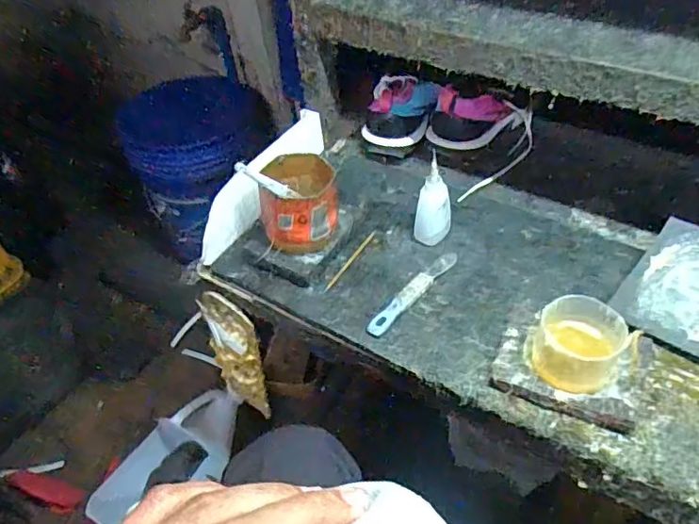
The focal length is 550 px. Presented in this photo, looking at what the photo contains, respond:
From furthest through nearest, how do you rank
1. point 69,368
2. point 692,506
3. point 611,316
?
point 69,368
point 611,316
point 692,506

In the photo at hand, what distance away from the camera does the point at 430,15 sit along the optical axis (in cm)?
54.7

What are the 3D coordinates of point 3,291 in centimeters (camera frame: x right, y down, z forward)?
(-68.8, 5.9, 108.5)

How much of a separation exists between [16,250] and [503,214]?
0.936m

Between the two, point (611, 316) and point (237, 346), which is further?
point (237, 346)

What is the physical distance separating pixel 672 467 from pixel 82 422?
116.3 centimetres

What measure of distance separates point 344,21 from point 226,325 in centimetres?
35.9

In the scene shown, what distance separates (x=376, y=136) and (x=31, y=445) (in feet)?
3.133

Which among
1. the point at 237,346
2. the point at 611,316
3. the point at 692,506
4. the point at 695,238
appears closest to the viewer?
the point at 692,506

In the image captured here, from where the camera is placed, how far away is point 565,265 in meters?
0.572

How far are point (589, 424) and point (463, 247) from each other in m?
0.223

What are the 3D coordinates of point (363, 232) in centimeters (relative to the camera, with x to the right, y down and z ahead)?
(1.6, -3.4, 62.6)

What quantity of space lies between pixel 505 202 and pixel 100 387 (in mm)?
1006

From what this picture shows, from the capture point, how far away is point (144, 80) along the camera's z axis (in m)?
1.144

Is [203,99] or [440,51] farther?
[203,99]

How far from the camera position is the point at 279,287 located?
1.894ft

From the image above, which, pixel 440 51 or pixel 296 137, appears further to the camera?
pixel 296 137

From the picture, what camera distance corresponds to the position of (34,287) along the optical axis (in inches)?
44.22

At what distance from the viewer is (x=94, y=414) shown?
122.0 cm

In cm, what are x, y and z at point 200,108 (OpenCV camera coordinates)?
(-32.9, -33.7, 120.3)

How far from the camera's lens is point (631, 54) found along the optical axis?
475 millimetres

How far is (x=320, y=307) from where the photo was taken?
1.819 feet

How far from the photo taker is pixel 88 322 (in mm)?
1214
